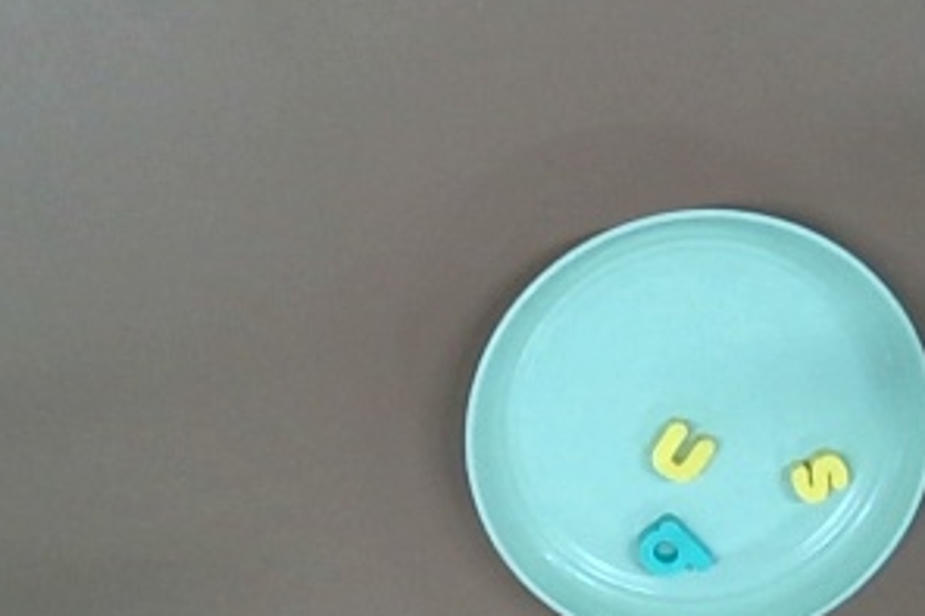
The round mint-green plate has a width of 0.197 m.
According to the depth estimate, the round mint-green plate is 0.515 m from the camera.
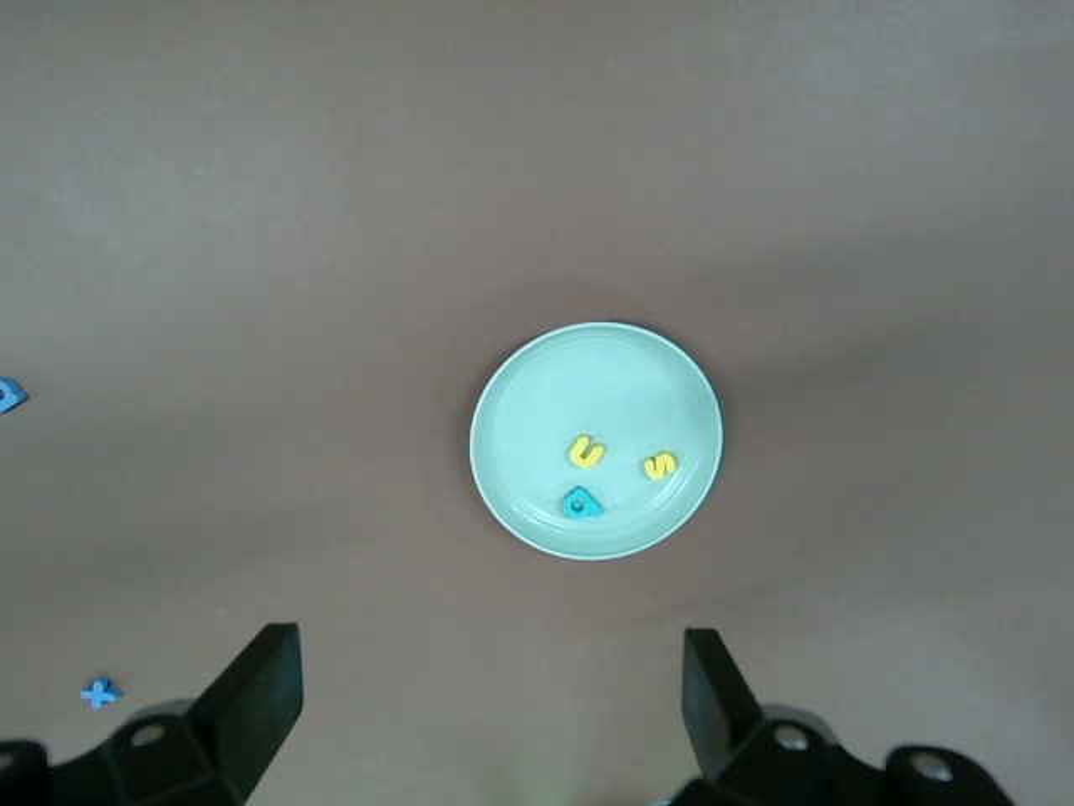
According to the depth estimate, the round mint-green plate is 0.515 m from the camera.
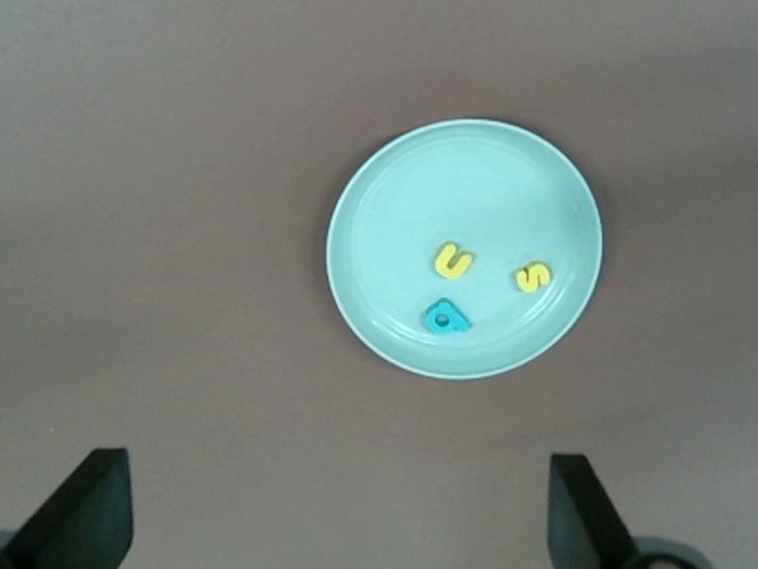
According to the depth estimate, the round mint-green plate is 0.515 m from the camera.
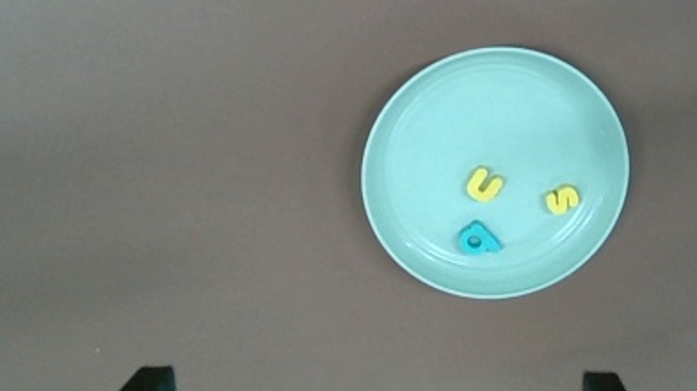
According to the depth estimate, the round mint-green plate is 0.515 m from the camera.
